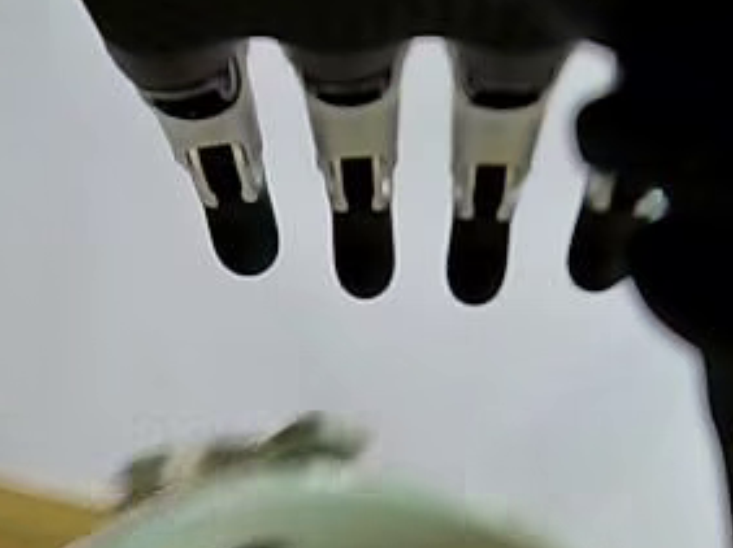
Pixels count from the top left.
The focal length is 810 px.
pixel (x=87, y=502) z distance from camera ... 0.176 meters
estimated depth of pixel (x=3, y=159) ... 0.267 meters
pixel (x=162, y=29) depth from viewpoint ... 0.076 meters
